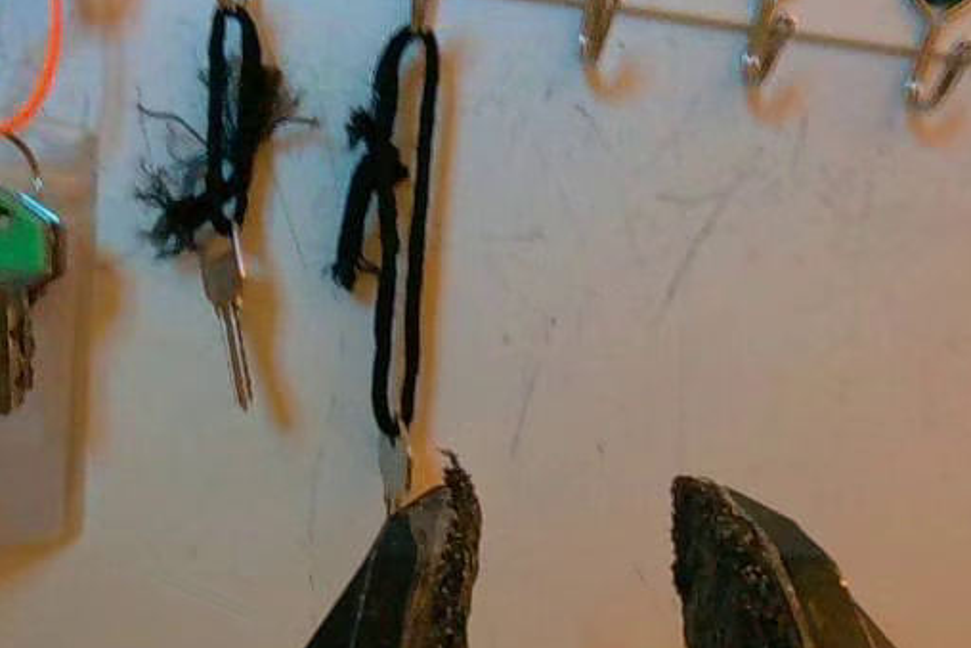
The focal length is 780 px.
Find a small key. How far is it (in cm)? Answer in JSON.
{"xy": [8, 251], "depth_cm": 16.7}
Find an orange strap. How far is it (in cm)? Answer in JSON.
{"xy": [25, 117], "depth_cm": 17.9}
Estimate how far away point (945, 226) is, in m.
0.195
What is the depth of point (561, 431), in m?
0.192
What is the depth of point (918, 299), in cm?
19.6
